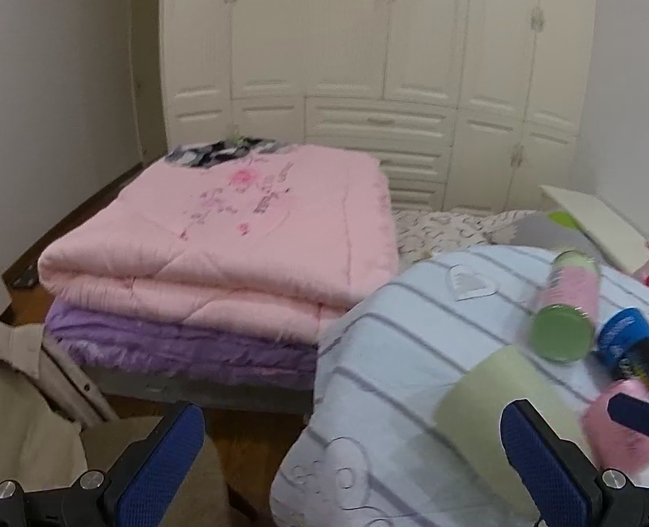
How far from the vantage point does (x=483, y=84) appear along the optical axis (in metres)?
1.591

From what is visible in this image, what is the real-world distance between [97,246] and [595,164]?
2219mm

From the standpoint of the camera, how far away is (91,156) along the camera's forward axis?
2.467 m

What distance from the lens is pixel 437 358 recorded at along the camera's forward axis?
0.290 metres

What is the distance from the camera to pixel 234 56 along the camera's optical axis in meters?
1.615

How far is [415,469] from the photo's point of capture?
204mm

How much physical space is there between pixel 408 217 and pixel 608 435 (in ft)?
4.615

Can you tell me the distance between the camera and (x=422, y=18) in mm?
1448

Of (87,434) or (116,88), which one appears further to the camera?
(116,88)

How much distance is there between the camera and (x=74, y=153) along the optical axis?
2.249 m

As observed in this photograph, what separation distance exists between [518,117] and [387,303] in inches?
72.90

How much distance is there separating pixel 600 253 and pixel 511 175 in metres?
0.943

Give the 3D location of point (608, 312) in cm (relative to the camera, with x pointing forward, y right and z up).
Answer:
(33.9, 35.0, -5.1)

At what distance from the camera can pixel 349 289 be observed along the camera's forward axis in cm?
72.7

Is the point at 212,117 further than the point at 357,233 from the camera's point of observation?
Yes

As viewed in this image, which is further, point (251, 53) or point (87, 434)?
point (251, 53)

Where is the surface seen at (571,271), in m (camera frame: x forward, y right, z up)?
(0.303, 0.250, -0.003)

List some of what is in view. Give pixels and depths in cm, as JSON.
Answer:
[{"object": "wardrobe", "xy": [375, 51], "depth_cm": 157.2}]
